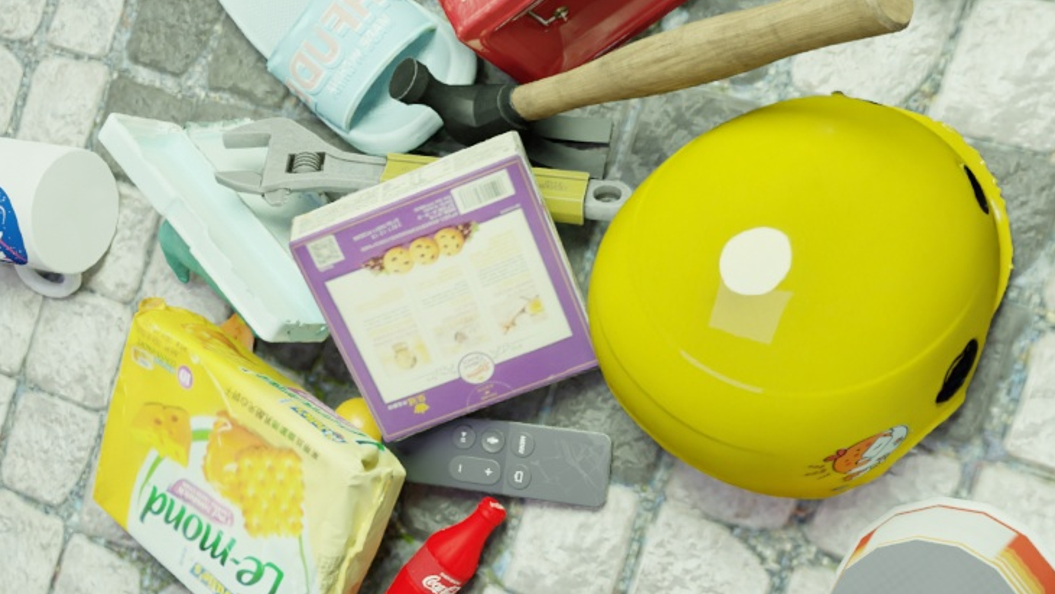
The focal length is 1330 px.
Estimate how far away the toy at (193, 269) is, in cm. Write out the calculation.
Edges: (157, 229), (250, 348)
Physical size ≈ 10.2 cm
Size in pixels = √((250 - 157)² + (348 - 229)²) = 151 px
Depth = focal length × physical size / size in pixels = 1330 × 10.2 / 151 = 89.8 cm
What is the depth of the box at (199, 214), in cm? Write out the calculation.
Edges: (111, 114), (327, 337)
Physical size ≈ 20.2 cm
Size in pixels = √((327 - 111)² + (337 - 114)²) = 310 px
Depth = focal length × physical size / size in pixels = 1330 × 20.2 / 310 = 86.7 cm
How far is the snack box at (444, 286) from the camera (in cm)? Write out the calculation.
Edges: (332, 337), (562, 245)
Physical size ≈ 14.6 cm
Size in pixels = √((562 - 332)² + (337 - 245)²) = 248 px
Depth = focal length × physical size / size in pixels = 1330 × 14.6 / 248 = 78.3 cm
